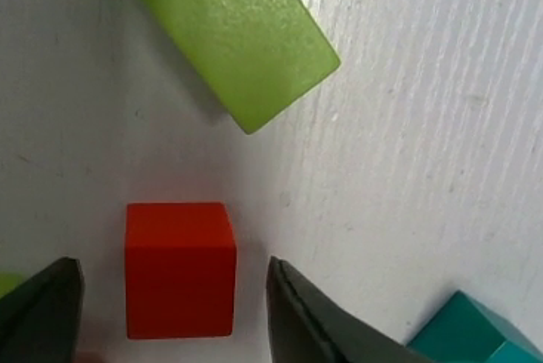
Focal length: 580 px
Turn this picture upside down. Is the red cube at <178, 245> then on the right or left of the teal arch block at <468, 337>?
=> right
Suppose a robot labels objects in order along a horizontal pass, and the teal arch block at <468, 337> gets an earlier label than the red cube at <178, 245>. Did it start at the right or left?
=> right
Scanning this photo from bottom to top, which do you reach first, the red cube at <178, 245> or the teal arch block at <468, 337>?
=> the teal arch block
